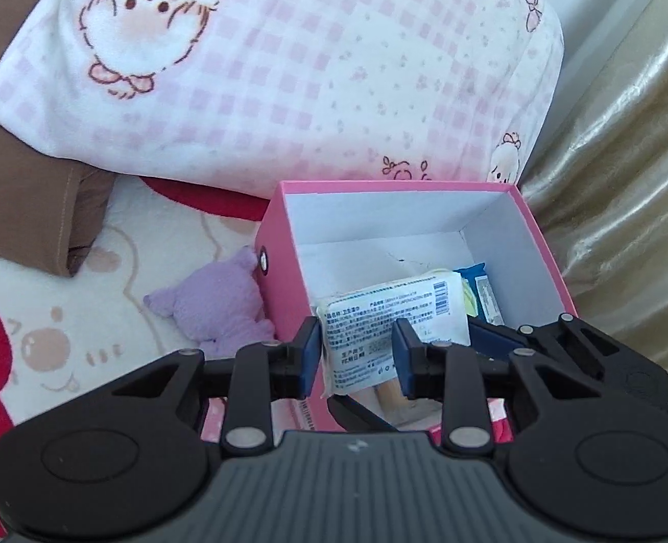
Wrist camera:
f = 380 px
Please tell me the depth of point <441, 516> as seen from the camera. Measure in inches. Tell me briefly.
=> Looks like 1.8 inches.
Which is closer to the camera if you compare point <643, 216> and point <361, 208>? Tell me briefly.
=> It looks like point <361, 208> is nearer.
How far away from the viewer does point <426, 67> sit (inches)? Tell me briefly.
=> 13.6 inches, roughly.
